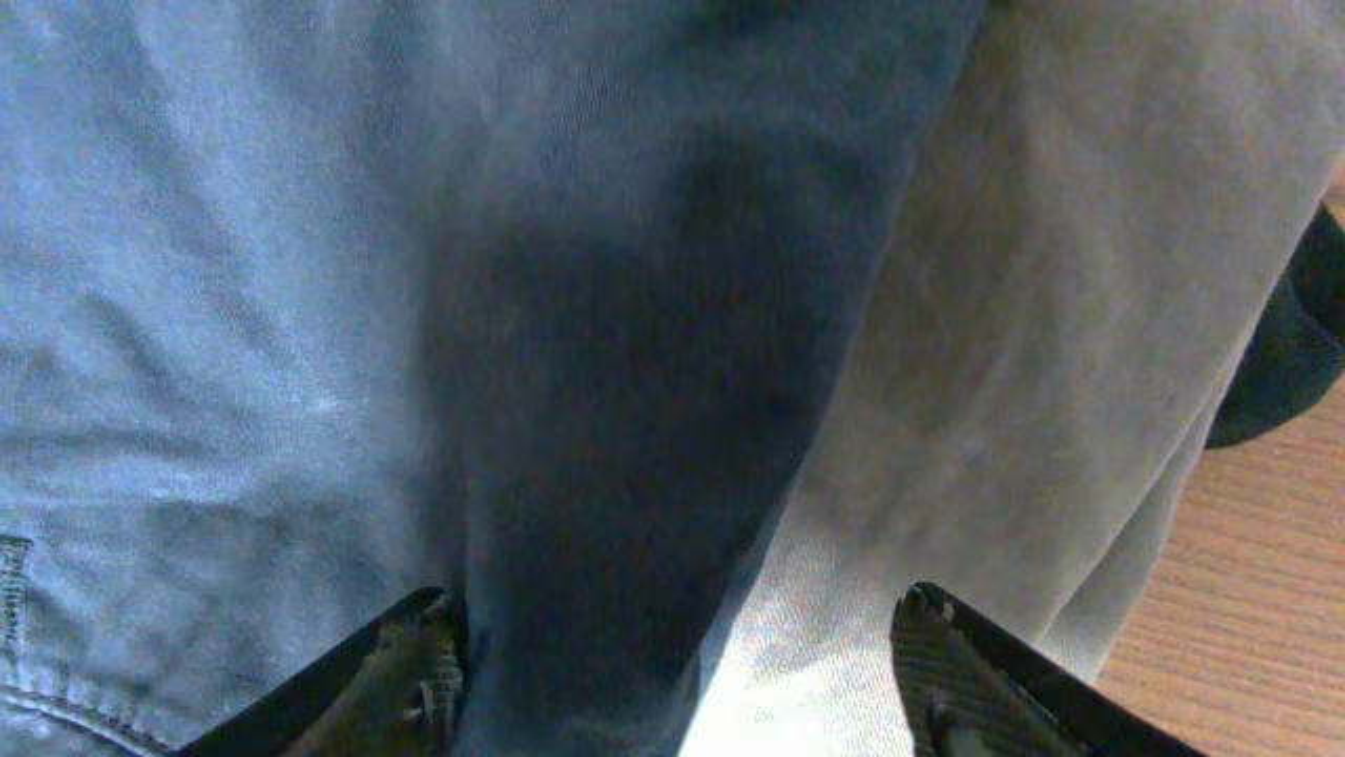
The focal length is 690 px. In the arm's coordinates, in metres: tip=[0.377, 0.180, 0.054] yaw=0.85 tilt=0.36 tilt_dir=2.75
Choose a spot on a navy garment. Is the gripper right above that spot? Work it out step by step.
Navy garment: at (446, 249)
Spot straight below the gripper: (677, 599)
Offset right in the picture ≈ -0.035 m
Offset up in the picture ≈ 0.052 m
Picture right, in the arm's axes = (cos(yaw), sin(yaw)) = (cos(0.85), sin(0.85)) = (0.660, 0.751)
Picture up, in the arm's axes = (-sin(yaw), cos(yaw)) = (-0.751, 0.660)
Move = offset right × picture right + offset up × picture up = -0.035 × (0.660, 0.751) + 0.052 × (-0.751, 0.660) = (-0.062, 0.008) m
Target = tip + move = (0.377, 0.180) + (-0.062, 0.008) = (0.315, 0.188) m
Length of the move = √((-0.062)² + 0.008²) = 0.063 m
Lined up (within 0.02 m)? 0.063 ≥ 0.02, so no
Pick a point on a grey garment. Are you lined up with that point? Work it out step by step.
Grey garment: at (1127, 160)
Spot straight below the gripper: (677, 599)
Offset right in the picture ≈ 0.064 m
Offset up in the picture ≈ 0.066 m
Picture right, in the arm's axes = (cos(yaw), sin(yaw)) = (cos(0.85), sin(0.85)) = (0.660, 0.751)
Picture up, in the arm's axes = (-sin(yaw), cos(yaw)) = (-0.751, 0.660)
Move = offset right × picture right + offset up × picture up = 0.064 × (0.660, 0.751) + 0.066 × (-0.751, 0.660) = (-0.007, 0.092) m
Target = tip + move = (0.377, 0.180) + (-0.007, 0.092) = (0.370, 0.272) m
Length of the move = √((-0.007)² + 0.092²) = 0.092 m
Lined up (within 0.02 m)? 0.092 ≥ 0.02, so no
